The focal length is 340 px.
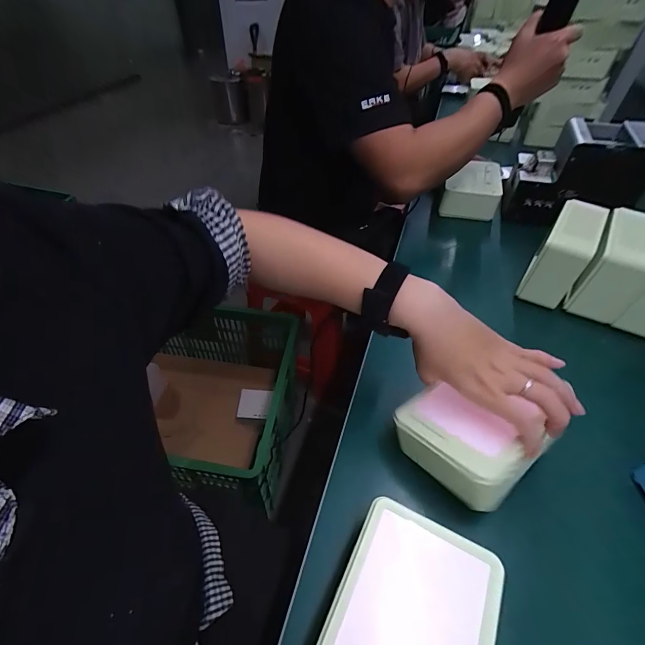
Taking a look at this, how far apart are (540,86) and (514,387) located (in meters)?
0.578

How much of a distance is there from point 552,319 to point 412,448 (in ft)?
1.062

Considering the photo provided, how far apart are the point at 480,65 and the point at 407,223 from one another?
1.100 m

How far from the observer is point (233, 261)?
0.987ft

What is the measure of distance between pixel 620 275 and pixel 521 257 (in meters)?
0.227

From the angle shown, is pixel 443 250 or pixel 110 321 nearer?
pixel 110 321

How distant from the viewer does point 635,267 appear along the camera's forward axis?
0.447 m

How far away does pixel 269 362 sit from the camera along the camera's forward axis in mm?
1148

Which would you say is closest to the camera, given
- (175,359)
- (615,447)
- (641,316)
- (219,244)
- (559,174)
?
(219,244)

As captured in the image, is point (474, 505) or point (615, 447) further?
point (615, 447)

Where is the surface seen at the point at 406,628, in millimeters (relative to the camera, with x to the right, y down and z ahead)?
(72, 268, 296)

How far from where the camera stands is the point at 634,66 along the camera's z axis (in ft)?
3.169

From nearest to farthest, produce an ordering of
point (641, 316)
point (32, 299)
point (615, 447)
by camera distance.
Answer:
1. point (32, 299)
2. point (615, 447)
3. point (641, 316)

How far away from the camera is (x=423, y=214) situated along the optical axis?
2.411ft

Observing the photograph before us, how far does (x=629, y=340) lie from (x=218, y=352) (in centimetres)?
100.6

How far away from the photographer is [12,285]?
193 mm

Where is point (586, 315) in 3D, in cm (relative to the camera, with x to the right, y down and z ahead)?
(36.6, -0.7, 51.4)

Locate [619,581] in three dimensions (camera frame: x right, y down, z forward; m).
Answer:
(0.258, 0.229, 0.315)

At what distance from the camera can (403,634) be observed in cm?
29.4

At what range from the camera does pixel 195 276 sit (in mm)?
258

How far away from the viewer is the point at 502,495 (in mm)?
312

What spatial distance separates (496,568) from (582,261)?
1.285ft

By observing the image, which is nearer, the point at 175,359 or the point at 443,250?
the point at 443,250
